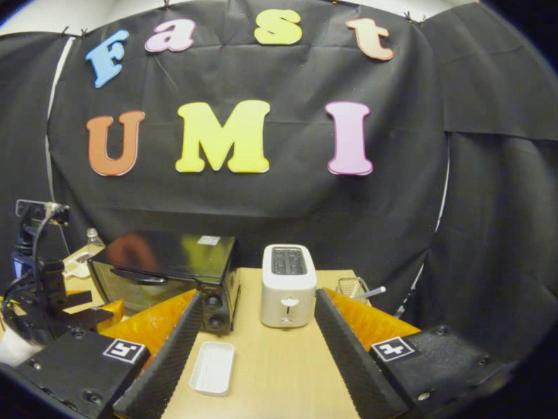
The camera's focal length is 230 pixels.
* **range the surface at 378,286 to the white empty tray at 213,376:** 79.7 cm
* **the white empty tray at 213,376 observed depth:** 31.4 cm
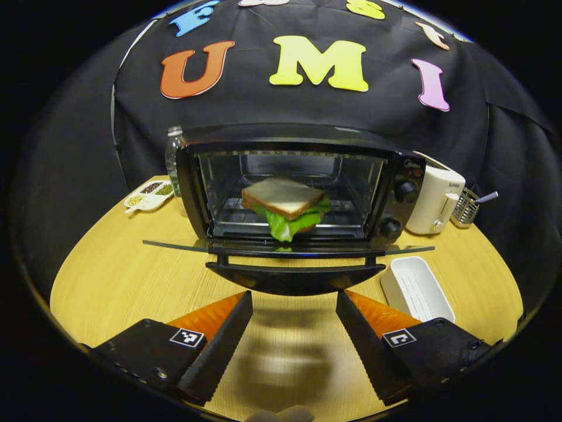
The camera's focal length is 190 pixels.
* **range the sandwich at 285,206 to the white toaster at 435,200:** 27.9 cm
* **the white divided dish at 148,195 observed depth:** 42.5 cm
